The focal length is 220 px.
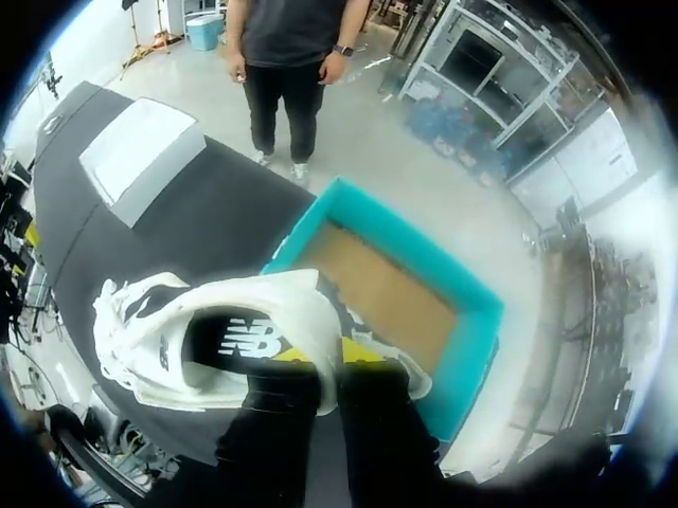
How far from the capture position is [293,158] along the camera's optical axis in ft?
4.122

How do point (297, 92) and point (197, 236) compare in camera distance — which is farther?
point (297, 92)

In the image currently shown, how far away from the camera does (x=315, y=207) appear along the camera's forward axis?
1.071ft

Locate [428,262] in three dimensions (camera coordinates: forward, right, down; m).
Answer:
(0.390, 0.180, 0.012)

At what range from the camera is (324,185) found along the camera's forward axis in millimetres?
1436

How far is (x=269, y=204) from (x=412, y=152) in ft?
5.619

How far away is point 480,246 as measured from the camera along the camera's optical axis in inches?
62.82

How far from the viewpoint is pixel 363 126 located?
5.596 ft

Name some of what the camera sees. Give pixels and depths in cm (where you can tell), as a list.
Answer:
- shoebox [478,308]: 40.0 cm
- shoe [180,348]

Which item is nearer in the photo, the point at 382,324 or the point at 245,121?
the point at 382,324

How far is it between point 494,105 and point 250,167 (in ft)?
8.211

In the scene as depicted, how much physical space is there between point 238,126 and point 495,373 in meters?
2.921

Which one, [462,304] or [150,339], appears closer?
[150,339]

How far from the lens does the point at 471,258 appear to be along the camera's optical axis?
1.532m

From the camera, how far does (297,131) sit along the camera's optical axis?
101.2 centimetres

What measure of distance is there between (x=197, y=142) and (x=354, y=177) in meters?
1.213

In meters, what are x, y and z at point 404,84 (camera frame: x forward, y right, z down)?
(1.890, 0.823, -1.967)

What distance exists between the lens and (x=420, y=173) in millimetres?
1667
